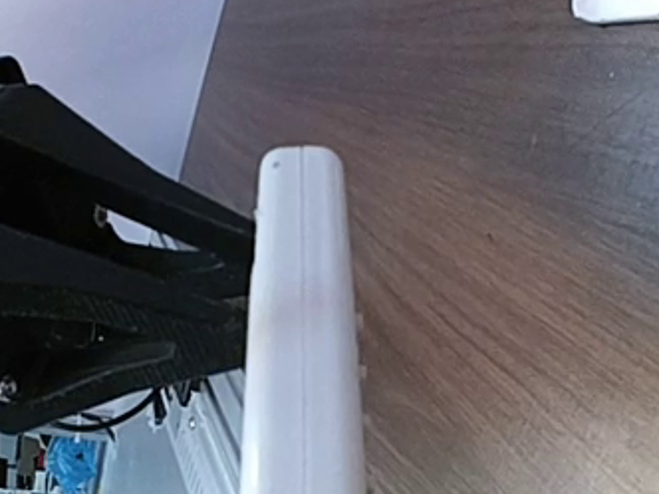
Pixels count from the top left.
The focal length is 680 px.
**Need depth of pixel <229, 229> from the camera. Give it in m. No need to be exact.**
~0.14 meters.

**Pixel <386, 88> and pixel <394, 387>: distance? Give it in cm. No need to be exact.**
~14 centimeters.

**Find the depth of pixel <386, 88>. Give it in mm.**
~321 millimeters.

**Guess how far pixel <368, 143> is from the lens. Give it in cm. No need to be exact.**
~33 centimeters.

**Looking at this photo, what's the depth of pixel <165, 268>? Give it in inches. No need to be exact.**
~6 inches.

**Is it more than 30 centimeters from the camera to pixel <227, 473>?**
Yes.

